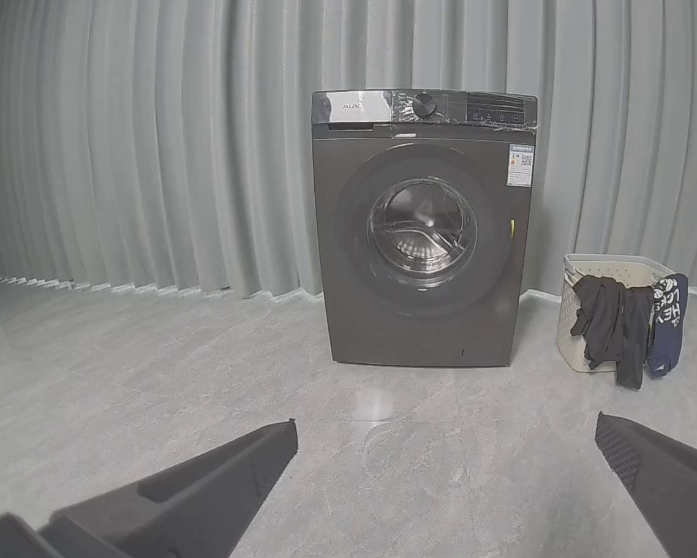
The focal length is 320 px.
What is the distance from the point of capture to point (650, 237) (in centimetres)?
111.0

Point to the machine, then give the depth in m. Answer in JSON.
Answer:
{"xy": [421, 225], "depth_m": 0.864}

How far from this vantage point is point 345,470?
2.293 feet

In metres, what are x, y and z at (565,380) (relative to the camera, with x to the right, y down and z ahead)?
(0.669, 0.338, 0.833)

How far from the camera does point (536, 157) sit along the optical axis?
1.108 metres

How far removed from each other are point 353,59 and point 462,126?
0.735 m

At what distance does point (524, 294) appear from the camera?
1377 mm

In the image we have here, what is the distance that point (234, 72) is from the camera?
1.287 metres

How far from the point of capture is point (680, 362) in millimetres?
737

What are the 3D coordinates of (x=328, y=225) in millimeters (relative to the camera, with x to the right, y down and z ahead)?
(-57, -146, 891)

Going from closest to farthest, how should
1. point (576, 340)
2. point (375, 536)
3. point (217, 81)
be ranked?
point (375, 536), point (576, 340), point (217, 81)

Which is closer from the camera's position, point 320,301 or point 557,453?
point 557,453

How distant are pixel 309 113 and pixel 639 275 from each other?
1.485 meters

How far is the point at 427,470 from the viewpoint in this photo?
66.4 cm

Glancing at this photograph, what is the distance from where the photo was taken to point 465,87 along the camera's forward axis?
1.110 m

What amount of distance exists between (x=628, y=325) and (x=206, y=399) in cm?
130.1

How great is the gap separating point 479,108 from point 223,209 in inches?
47.58

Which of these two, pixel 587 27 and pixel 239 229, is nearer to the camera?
pixel 587 27
